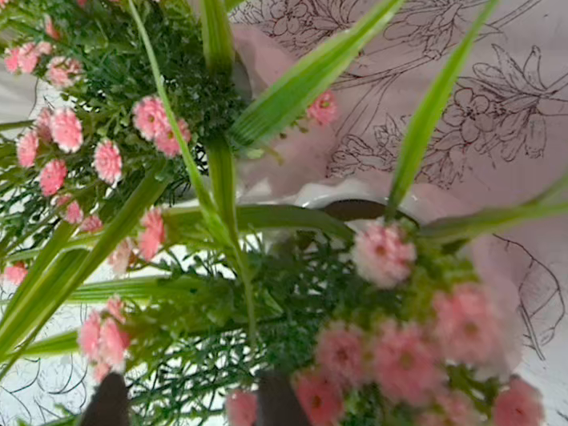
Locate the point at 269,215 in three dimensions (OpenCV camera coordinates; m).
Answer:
(-0.005, 0.000, 0.161)

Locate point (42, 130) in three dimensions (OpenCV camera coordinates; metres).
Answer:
(-0.071, -0.022, 0.149)

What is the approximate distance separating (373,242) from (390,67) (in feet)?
0.587

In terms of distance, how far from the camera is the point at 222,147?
0.170m

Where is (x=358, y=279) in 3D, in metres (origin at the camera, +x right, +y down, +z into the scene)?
(0.013, 0.011, 0.111)

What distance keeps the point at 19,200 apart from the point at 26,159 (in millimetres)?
13

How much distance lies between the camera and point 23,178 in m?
0.151

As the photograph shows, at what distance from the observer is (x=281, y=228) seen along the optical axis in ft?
0.524

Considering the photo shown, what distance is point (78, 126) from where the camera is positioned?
0.124 metres

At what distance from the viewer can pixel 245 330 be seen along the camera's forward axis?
127mm

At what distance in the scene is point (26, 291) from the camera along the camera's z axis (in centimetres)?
15.4

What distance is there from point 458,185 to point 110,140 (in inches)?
6.73

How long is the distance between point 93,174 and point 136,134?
0.019 metres

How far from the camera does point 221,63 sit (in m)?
0.167

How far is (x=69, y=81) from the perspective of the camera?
145mm

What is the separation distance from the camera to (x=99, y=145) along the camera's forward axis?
13.8 cm
